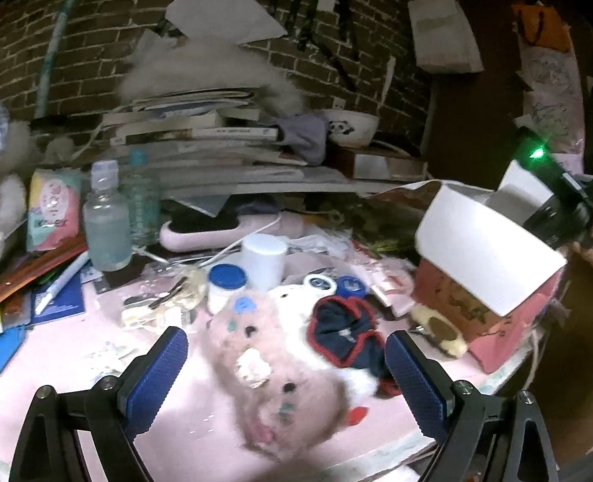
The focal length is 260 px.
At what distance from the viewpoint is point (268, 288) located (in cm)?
21.7

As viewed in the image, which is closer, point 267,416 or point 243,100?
point 267,416

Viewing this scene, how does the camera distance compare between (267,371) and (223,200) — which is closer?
(267,371)

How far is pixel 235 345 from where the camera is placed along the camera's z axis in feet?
0.44

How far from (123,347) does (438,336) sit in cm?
24.8

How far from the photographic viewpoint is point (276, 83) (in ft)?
1.43

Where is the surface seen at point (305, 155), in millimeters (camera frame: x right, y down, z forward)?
(16, -143, 415)

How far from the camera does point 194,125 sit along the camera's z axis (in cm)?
31.9

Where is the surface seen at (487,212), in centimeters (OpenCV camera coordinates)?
(16.1, -2.7, 17.3)

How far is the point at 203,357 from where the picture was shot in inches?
5.91

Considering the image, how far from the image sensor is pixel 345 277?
0.24 metres

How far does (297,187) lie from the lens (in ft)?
1.12

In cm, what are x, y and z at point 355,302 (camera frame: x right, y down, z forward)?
(4.1, 4.2, 17.2)

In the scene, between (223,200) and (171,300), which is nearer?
(171,300)

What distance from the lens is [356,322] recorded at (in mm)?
158

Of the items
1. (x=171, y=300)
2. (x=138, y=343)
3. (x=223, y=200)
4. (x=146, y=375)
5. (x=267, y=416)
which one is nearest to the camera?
(x=146, y=375)

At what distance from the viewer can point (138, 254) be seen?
0.24 m

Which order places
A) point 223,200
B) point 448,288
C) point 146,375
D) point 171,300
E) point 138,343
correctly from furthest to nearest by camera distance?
point 223,200 → point 448,288 → point 171,300 → point 138,343 → point 146,375

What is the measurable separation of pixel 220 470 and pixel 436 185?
29.9 centimetres

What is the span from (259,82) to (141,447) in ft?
1.71

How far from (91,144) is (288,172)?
33.0 centimetres

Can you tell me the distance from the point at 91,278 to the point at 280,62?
64.5 centimetres

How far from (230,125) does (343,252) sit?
264 millimetres
